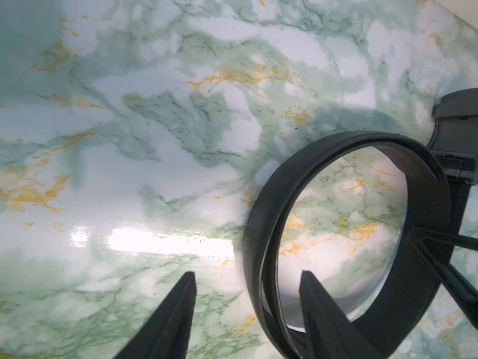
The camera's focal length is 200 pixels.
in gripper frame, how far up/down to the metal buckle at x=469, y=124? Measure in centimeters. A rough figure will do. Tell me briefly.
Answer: Go 4 centimeters up.
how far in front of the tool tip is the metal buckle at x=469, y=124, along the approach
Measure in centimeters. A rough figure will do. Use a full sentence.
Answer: The gripper's remaining advance to be level with the metal buckle at x=469, y=124 is 12 centimeters.
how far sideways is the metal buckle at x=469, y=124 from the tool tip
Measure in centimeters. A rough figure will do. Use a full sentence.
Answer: Taken left-right from the claw, the metal buckle at x=469, y=124 is located 21 centimeters right.
